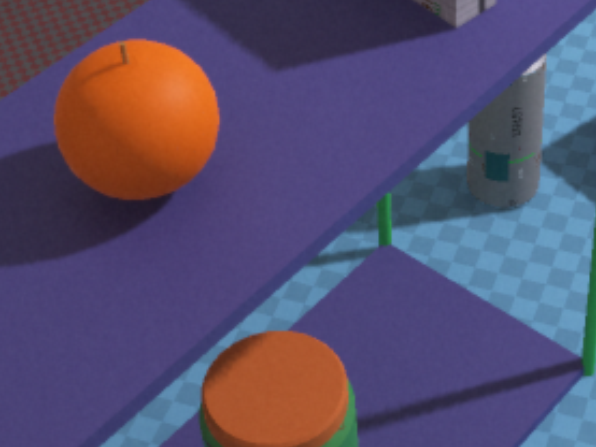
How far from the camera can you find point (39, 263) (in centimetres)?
60.2

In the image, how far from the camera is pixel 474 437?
910 millimetres

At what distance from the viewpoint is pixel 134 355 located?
0.565 meters

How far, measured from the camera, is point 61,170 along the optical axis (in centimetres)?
63.8

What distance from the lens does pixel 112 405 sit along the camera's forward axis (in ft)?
1.804

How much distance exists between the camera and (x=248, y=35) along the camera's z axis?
69.3 centimetres

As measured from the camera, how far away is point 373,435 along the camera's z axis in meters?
0.917
